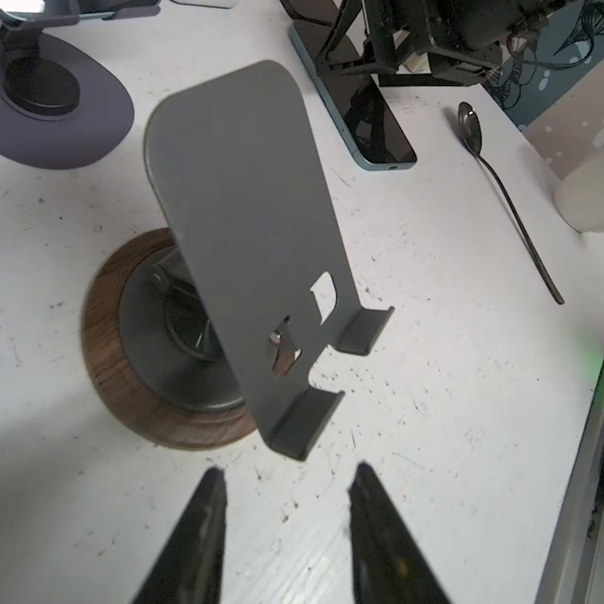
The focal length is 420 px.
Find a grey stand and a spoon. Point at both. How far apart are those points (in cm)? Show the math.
Grey stand: pixel (228, 143), depth ≈ 11.5 cm
Spoon: pixel (466, 117), depth ≈ 43.8 cm
Offset in the image plane ≈ 22.5 cm
Depth offset = 43.8 - 11.5 = 32.3 cm
Total distance = √(offset in the image plane² + depth offset²) = √(22.5² + 32.3²) = 39.4 cm
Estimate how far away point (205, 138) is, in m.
0.109
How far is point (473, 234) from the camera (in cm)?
35.9
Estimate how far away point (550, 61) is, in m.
0.572
